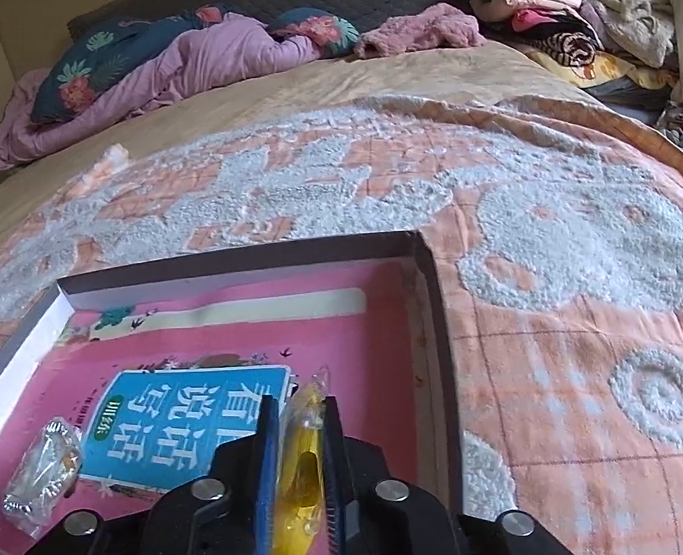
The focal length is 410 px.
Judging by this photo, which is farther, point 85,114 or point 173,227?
point 85,114

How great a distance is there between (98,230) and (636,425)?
21.54 inches

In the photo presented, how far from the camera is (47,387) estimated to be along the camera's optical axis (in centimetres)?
24.0

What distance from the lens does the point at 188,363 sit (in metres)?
0.243

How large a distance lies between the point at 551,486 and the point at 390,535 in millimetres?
120

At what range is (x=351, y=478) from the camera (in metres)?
0.077

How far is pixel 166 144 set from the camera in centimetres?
76.9

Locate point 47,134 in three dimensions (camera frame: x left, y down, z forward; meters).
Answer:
(1.074, -0.566, 1.192)

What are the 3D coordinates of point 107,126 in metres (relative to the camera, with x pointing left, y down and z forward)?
(0.832, -0.570, 1.254)

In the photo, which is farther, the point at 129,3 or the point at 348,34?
the point at 129,3

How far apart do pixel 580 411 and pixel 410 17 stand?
4.691 feet

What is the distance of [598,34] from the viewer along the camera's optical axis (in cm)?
106.4

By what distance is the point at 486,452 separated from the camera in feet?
0.537

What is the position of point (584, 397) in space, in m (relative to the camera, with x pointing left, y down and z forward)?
(-0.123, 0.057, 0.174)

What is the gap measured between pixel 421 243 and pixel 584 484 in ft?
0.533

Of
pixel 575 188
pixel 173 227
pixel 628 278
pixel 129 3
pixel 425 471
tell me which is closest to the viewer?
pixel 425 471

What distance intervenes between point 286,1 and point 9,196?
4.644 ft

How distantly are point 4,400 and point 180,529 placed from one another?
278 mm

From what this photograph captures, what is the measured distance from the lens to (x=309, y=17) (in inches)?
48.61

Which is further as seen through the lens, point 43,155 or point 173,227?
point 43,155

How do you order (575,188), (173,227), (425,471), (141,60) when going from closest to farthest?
(425,471) → (575,188) → (173,227) → (141,60)

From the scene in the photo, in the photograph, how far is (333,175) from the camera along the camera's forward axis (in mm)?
445

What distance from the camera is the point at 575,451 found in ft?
0.501
